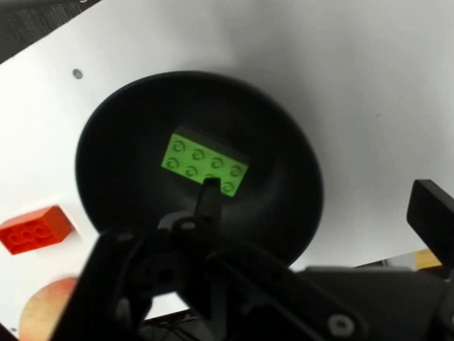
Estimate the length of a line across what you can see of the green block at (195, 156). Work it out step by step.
Real size: about 5.8 cm
Edges: (168, 144), (242, 178)
Apparent size = sqrt((242 - 168)^2 + (178 - 144)^2) = 81 px
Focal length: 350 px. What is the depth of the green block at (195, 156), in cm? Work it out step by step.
Depth = focal length * real size / apparent size = 350 * 5.8 / 81 = 25.1 cm
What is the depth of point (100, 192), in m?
0.257
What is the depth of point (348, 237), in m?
0.318
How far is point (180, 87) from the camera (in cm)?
23.2
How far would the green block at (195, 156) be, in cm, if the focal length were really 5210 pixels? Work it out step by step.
Depth = focal length * real size / apparent size = 5210 * 5.8 / 81 = 373.1 cm
